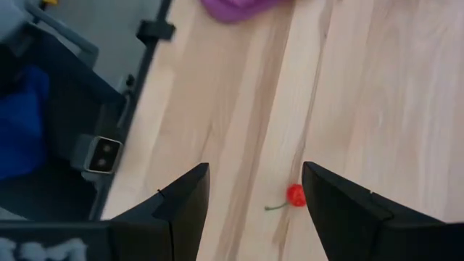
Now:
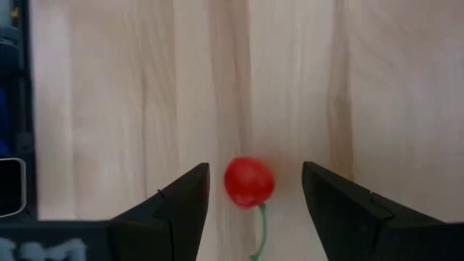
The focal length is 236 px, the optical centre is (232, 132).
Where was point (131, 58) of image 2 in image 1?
[205, 114]
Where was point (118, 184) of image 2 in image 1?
[178, 175]
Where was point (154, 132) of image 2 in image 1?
[208, 153]
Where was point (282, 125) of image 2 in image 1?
[272, 167]
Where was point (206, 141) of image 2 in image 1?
[235, 165]
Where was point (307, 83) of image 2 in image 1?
[287, 153]
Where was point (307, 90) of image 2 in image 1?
[286, 156]
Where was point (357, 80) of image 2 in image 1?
[306, 157]
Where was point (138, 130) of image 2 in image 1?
[199, 150]
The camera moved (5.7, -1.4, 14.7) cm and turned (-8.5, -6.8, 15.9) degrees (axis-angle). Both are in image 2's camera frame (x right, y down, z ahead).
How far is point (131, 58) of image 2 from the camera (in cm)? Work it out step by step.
In image 1: (205, 114)
Lens distortion: small
Corrected for the turn = (205, 114) rotated by (8.5, 6.8, -15.9) degrees = (224, 83)
Disparity in x = 224 - 131 = 93 px
Pixels from centre = 224 - 232 = -8 px
Depth = (focal length * move right - pixels from centre * move ahead) / disparity = (236 * 5.7 - (-8) * 14.7) / 93 = (1345.2 - (-117.6)) / 93 = 1462.8 / 93 = 15.7 cm
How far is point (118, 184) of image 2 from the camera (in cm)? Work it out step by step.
In image 1: (178, 175)
Lens distortion: small
Corrected for the turn = (178, 175) rotated by (8.5, 6.8, -15.9) degrees = (216, 148)
Disparity in x = 216 - 118 = 98 px
Pixels from centre = 216 - 232 = -16 px
Depth = (focal length * move right - pixels from centre * move ahead) / disparity = (236 * 5.7 - (-16) * 14.7) / 98 = (1345.2 - (-235.2)) / 98 = 1580.4 / 98 = 16.1 cm
